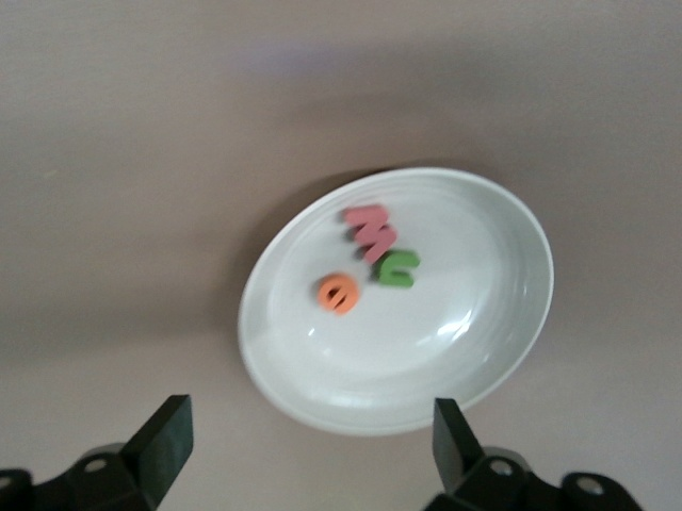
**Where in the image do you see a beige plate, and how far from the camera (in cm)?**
(469, 351), 30 centimetres

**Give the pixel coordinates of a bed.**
I'd need a view that shows the bed, and this one doesn't.

